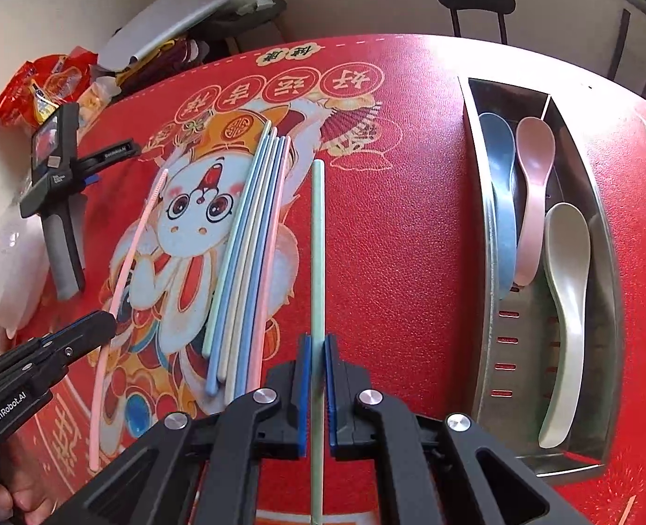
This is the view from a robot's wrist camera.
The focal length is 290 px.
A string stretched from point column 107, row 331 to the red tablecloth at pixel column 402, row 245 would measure 0.197 meters.
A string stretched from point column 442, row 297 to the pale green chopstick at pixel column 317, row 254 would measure 0.084 meters.
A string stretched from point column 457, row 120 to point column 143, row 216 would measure 0.319 meters.
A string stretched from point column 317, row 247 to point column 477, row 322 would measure 0.100 meters.
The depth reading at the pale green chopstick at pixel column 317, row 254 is 0.140 meters.
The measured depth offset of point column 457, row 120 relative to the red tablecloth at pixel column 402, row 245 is 0.035 meters.
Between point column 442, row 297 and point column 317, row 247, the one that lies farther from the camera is point column 442, row 297.
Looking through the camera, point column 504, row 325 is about 0.147 meters away.
